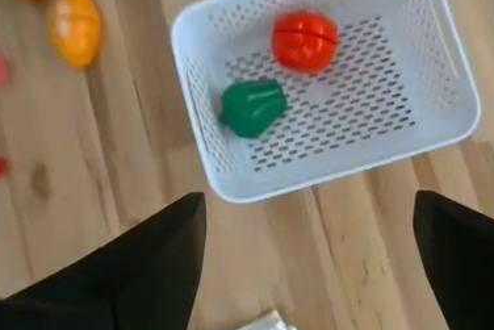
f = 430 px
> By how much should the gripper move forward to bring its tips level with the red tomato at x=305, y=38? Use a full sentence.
Along the tool axis, the red tomato at x=305, y=38 sits beyond the tool tip by 24.6 cm.
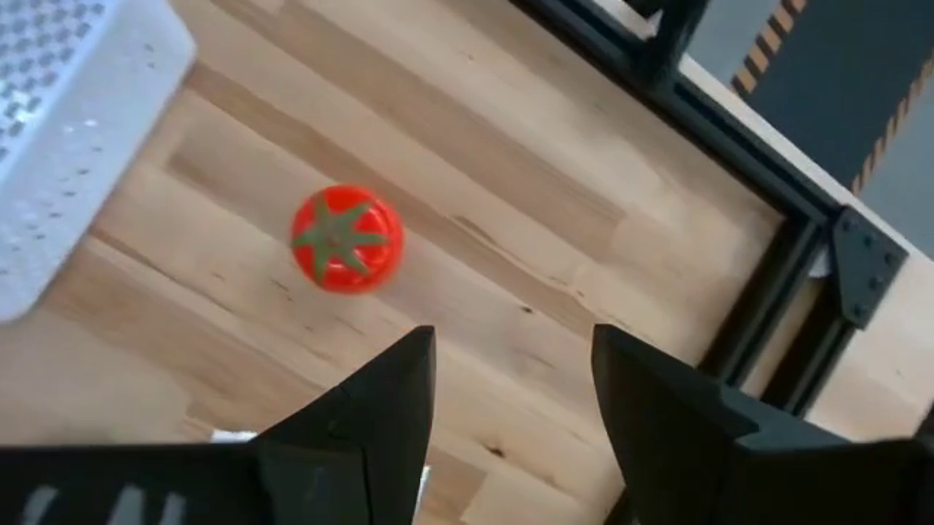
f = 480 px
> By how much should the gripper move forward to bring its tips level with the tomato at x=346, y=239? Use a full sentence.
Along the tool axis, the tomato at x=346, y=239 sits beyond the tool tip by 11.8 cm.
